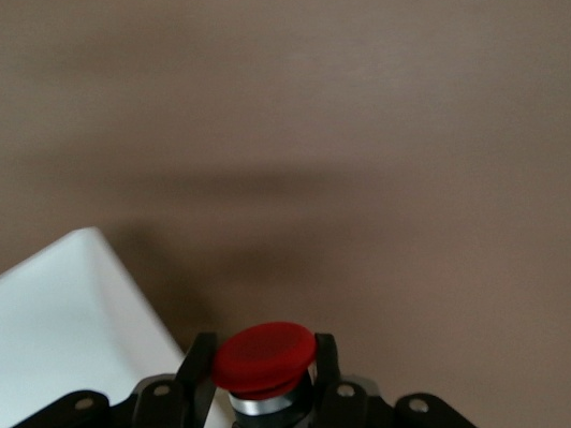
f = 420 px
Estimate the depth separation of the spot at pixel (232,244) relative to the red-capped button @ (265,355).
The spot at pixel (232,244) is farther by 0.299 metres.

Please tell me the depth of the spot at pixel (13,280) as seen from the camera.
Its depth is about 0.311 metres.

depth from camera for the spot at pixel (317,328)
Approximately 0.454 metres.

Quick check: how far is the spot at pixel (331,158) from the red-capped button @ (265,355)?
Looks like 0.297 metres.

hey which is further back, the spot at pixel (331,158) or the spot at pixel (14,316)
The spot at pixel (331,158) is farther.

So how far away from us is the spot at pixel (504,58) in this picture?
Approximately 0.383 metres.

